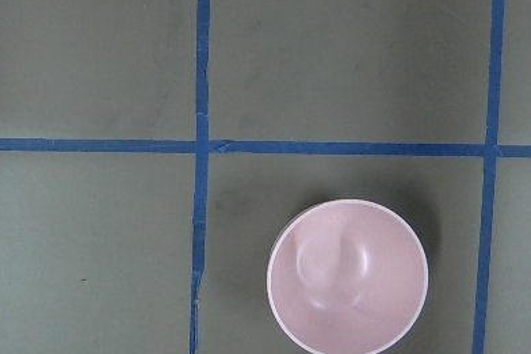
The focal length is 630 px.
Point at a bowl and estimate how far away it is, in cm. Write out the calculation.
Position in the image: (348, 270)
Opposite edges: (267, 279), (427, 279)
Size in the image = 427 - 267 = 160 px
Actual size ~ 11.7 cm
Depth = focal length * actual size / size in the image = 630 * 11.7 / 160 = 46.1 cm
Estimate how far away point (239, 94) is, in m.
0.496
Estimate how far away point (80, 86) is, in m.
0.490
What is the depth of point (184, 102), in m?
0.495
